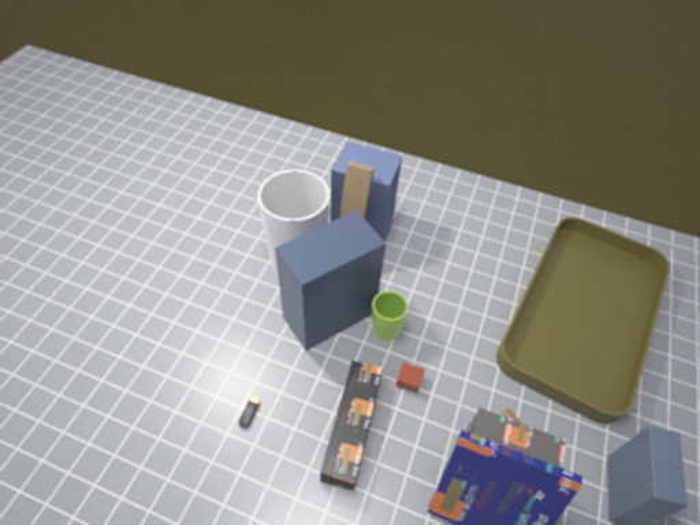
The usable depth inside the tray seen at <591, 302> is 3 cm.
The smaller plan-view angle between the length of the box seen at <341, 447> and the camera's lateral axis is 76 degrees.
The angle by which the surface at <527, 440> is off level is 0 degrees.
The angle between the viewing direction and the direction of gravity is 38 degrees.
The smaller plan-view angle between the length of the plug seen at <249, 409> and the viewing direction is 16 degrees.
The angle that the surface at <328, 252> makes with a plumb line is 90 degrees.
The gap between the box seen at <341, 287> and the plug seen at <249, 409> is 10 cm.
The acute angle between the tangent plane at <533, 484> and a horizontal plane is 71 degrees.
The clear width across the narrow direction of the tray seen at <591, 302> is 19 cm.
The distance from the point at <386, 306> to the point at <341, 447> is 24 cm.
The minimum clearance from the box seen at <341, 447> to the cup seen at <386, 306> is 6 cm.
